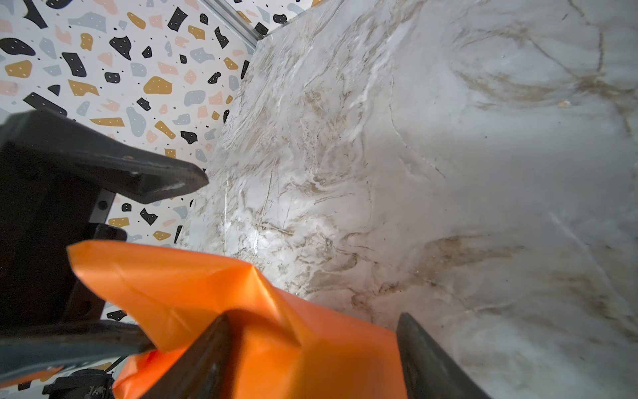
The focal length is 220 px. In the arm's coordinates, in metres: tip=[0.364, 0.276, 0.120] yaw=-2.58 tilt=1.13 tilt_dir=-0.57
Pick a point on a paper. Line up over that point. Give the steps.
Paper: pixel (311, 363)
Spot straight below the gripper: (315, 325)
Offset right in the image ≈ 0.012 m
Offset up in the image ≈ -0.010 m
Image right, in the arm's axes = (cos(yaw), sin(yaw)) = (cos(-2.58), sin(-2.58)) = (-0.846, -0.533)
Image up, in the arm's axes = (-sin(yaw), cos(yaw)) = (0.533, -0.846)
Move = offset right * image right + offset up * image up = 0.012 * (-0.846, -0.533) + (-0.010) * (0.533, -0.846) = (-0.015, 0.002) m
Goal = tip + move = (0.364, 0.276) + (-0.015, 0.002) = (0.349, 0.278) m
Length of the move = sqrt((-0.015)^2 + 0.002^2) = 0.015 m
Lined up before moving (within 0.02 m)? 0.015 < 0.02, so yes
